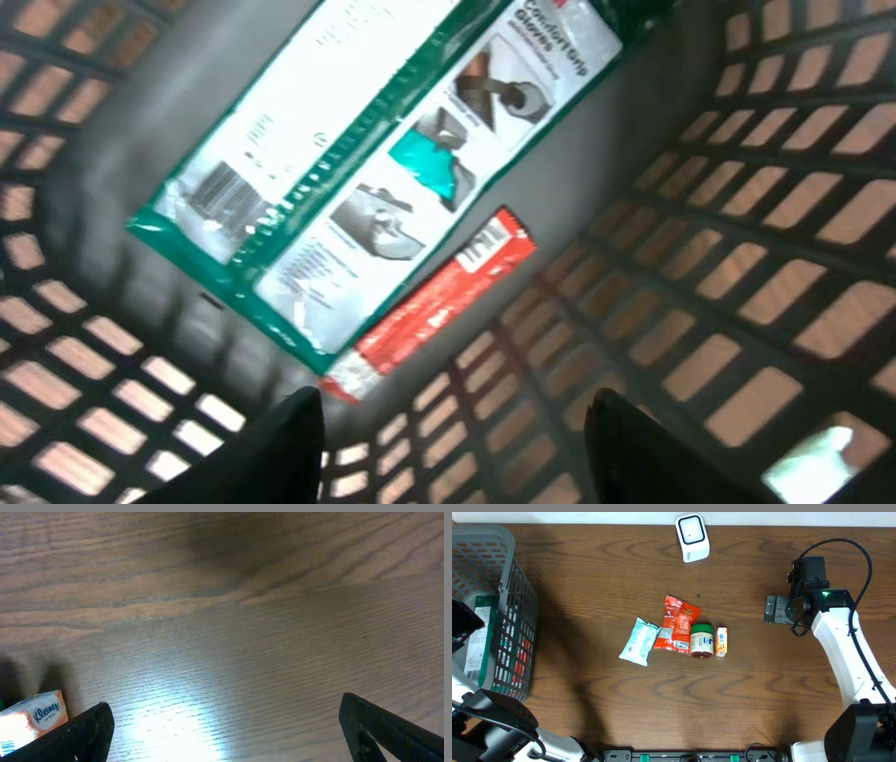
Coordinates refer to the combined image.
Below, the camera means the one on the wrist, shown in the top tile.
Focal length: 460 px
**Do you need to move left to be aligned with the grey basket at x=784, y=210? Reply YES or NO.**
NO

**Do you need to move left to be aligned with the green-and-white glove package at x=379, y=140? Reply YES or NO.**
YES

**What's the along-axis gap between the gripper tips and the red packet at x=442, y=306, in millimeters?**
around 161 millimeters

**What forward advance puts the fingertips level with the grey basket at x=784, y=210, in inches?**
around 4 inches

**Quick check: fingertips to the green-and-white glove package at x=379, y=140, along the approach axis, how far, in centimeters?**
around 18 centimeters

